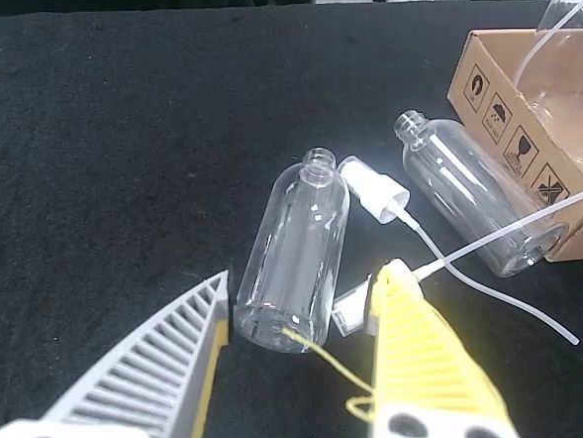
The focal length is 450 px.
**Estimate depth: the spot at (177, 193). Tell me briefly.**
About 28.9 centimetres from the camera.

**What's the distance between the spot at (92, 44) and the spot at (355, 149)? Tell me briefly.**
I'd say 26.9 centimetres.

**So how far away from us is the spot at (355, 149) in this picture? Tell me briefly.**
Its depth is about 32.8 centimetres.

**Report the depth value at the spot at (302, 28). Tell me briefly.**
That's 44.7 centimetres.

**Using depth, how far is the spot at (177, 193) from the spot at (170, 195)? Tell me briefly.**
I get 0.5 centimetres.

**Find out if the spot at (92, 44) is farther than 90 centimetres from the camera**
No.

